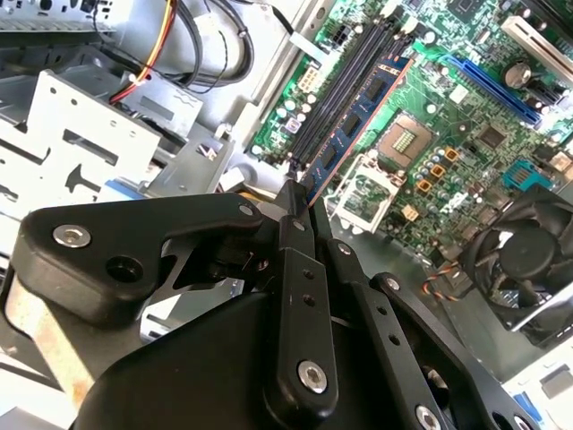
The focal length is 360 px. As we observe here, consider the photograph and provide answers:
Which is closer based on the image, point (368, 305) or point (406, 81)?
point (368, 305)

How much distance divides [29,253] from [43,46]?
0.200 metres

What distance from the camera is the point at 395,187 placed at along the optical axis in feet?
1.125

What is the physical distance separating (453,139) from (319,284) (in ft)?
0.957

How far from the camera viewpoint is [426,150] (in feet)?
1.084

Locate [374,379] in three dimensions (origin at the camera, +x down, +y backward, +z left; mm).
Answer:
(34, -73, -19)

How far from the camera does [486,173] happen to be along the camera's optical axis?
341 millimetres

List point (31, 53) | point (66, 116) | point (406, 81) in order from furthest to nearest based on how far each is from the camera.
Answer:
point (406, 81) > point (31, 53) > point (66, 116)

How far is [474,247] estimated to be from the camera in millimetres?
316

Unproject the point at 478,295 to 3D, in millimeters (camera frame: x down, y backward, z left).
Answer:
(73, -318, -175)

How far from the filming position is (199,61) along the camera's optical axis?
0.283m

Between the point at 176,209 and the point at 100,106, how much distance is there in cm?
11.4

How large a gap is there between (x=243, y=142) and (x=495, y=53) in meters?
0.229

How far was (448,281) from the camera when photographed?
34.5cm

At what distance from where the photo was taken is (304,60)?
0.295m

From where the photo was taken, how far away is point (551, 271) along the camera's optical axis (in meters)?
0.246

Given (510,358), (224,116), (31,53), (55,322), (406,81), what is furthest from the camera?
(224,116)

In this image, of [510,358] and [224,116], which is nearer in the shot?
[510,358]

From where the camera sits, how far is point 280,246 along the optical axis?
3.96 inches

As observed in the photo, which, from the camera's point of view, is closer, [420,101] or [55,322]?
[55,322]

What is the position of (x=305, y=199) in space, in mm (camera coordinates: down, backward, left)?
(-6, -145, -8)

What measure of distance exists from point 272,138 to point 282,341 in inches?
10.89

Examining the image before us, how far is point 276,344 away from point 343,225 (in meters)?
0.275
